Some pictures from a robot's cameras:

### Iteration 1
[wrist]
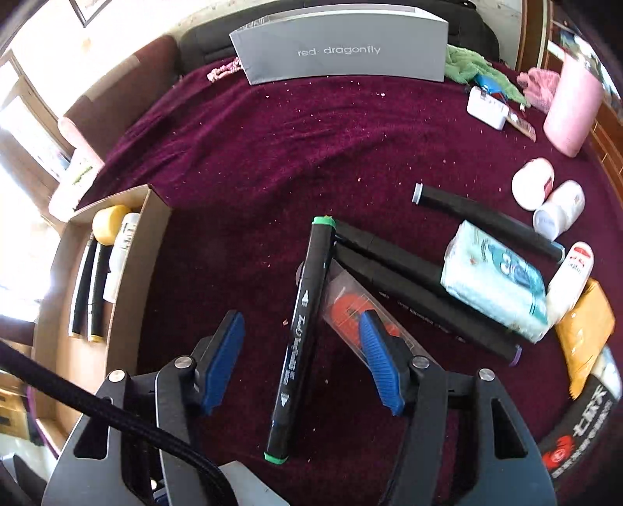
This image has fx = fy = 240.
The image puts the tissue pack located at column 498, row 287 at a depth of 91 mm.

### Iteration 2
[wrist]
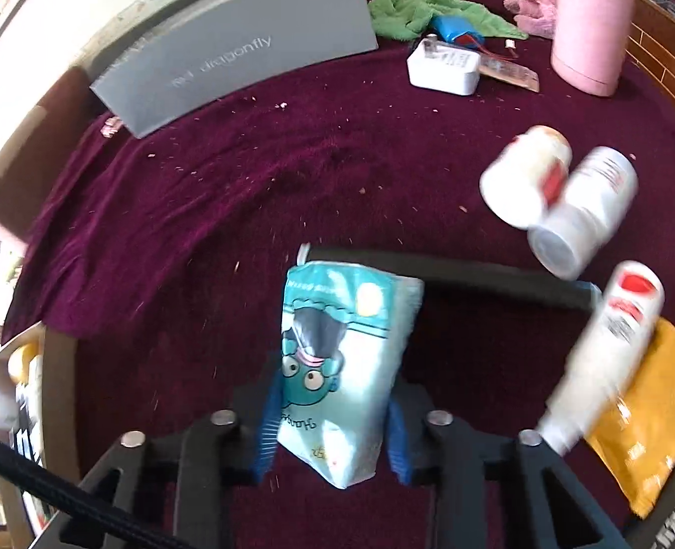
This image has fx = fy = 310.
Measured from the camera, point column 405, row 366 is 124 mm away.
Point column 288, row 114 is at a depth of 215 mm.

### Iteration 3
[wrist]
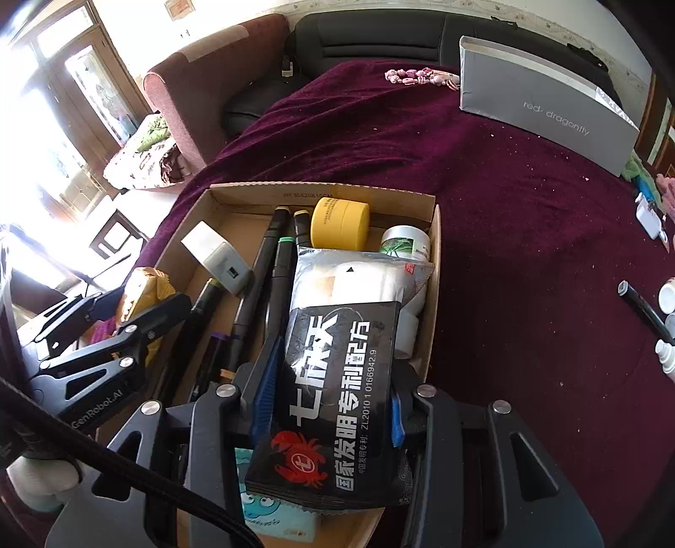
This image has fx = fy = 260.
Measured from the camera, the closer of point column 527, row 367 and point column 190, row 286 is point column 527, row 367.
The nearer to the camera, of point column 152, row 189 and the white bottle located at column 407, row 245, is the white bottle located at column 407, row 245.
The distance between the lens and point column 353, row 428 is 78 mm.
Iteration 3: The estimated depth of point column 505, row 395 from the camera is 123 mm.
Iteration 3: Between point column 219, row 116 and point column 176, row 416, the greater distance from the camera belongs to point column 219, row 116.
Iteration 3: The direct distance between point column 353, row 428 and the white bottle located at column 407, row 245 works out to 106 mm.
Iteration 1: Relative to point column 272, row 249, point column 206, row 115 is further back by 113 mm.
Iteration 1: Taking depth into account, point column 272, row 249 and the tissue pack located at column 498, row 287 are 144 mm apart.
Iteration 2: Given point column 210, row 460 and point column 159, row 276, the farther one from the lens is point column 159, row 276.
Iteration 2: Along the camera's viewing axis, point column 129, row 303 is 181 mm out.
